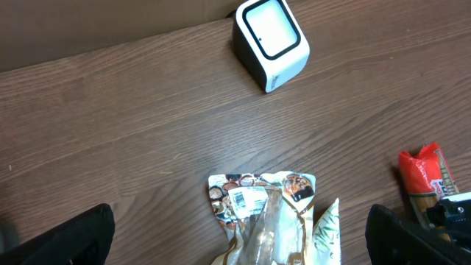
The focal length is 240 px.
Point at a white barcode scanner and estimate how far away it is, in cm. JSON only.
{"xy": [270, 44], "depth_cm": 35.1}
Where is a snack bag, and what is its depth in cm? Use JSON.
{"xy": [429, 182], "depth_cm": 33.5}
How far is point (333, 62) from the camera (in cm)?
43.8
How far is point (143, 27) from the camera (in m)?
0.40
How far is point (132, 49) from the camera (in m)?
0.41
